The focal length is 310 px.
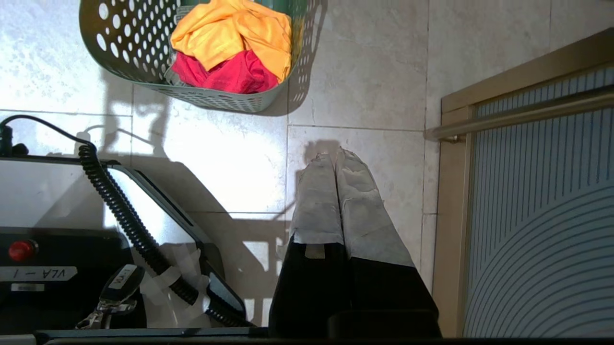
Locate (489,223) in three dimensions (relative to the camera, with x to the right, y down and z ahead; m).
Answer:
(0.357, 0.098, 0.608)

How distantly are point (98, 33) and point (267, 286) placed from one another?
577 mm

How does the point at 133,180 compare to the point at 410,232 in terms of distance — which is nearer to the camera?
the point at 133,180

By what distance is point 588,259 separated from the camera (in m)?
0.41

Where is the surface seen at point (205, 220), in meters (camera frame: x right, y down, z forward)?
(-0.233, 0.104, 0.699)

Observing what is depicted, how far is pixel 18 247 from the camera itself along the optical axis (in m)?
0.41

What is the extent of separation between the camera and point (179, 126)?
2.261 ft

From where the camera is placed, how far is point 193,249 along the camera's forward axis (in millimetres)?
463

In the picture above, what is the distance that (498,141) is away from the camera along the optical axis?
59.8 cm

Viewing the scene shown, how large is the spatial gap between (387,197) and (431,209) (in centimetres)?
12.1

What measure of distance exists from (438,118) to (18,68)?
954mm

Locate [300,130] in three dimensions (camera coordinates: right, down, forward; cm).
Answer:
(-1.9, -10.3, 73.0)

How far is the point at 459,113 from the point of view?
704 mm

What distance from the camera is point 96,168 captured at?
41.3cm

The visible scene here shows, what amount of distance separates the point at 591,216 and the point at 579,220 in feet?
0.06

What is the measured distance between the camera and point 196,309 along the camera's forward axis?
17.67 inches

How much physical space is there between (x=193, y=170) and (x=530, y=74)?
0.68 metres

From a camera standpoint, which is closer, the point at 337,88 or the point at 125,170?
the point at 125,170

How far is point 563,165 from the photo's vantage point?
45.8cm

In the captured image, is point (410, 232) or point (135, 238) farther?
point (410, 232)

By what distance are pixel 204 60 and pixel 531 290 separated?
65.5 cm
